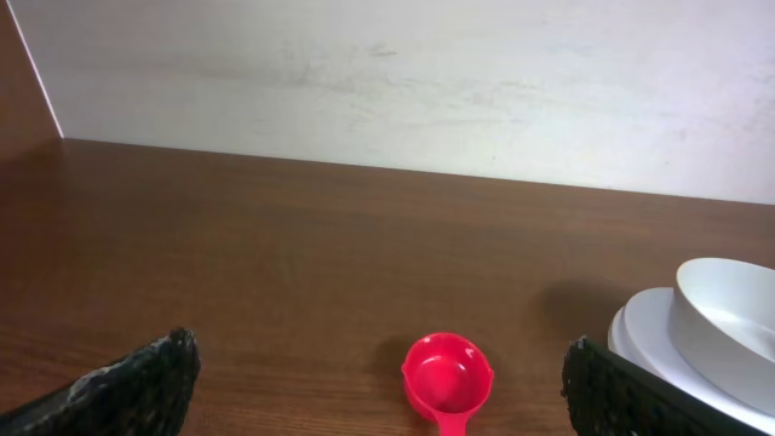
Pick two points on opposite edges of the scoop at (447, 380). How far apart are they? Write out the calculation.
Physical size ≈ 6.0 cm
Opposite edges: (413, 346), (477, 410)
Size in pixels = sqrt((477 - 413)^2 + (410 - 346)^2) = 91 px
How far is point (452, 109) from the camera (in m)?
0.586
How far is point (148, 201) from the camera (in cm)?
47.9
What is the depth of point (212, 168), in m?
0.576
